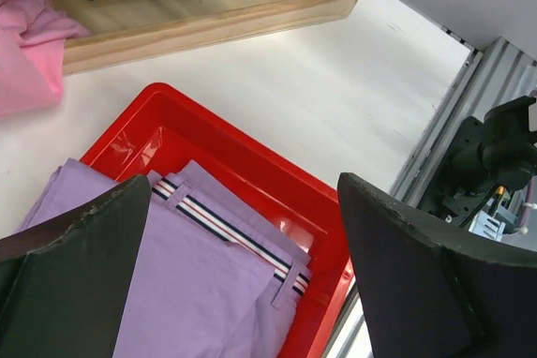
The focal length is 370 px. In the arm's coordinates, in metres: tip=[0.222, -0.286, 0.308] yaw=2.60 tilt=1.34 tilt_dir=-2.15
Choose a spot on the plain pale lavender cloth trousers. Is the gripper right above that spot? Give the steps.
Plain pale lavender cloth trousers: at (179, 286)
Spot straight below the gripper: (200, 252)
Gap right in the image ≈ -0.016 m
Gap up in the image ≈ -0.031 m
Image right, in the arm's axes = (cos(yaw), sin(yaw)) = (cos(2.60), sin(2.60)) = (-0.857, 0.516)
Image up, in the arm's axes = (-sin(yaw), cos(yaw)) = (-0.516, -0.857)
Move = gap right · image right + gap up · image up = -0.016 · (-0.857, 0.516) + (-0.031) · (-0.516, -0.857) = (0.030, 0.018) m
Goal = tip + move = (0.222, -0.286) + (0.030, 0.018) = (0.252, -0.268) m
Distance to move = √(0.030² + 0.018²) = 0.035 m
Lined up (within 0.02 m)? 0.035 ≥ 0.02, so no
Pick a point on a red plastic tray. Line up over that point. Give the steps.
Red plastic tray: at (253, 168)
Spot straight below the gripper: (200, 252)
Gap right in the image ≈ 0.058 m
Gap up in the image ≈ 0.097 m
Image right, in the arm's axes = (cos(yaw), sin(yaw)) = (cos(2.60), sin(2.60)) = (-0.857, 0.516)
Image up, in the arm's axes = (-sin(yaw), cos(yaw)) = (-0.516, -0.857)
Move = gap right · image right + gap up · image up = 0.058 · (-0.857, 0.516) + 0.097 · (-0.516, -0.857) = (-0.100, -0.053) m
Goal = tip + move = (0.222, -0.286) + (-0.100, -0.053) = (0.122, -0.339) m
Distance to move = √((-0.100)² + (-0.053)²) = 0.113 m
Lined up before the move (within 0.02 m)? 0.113 ≥ 0.02, so no
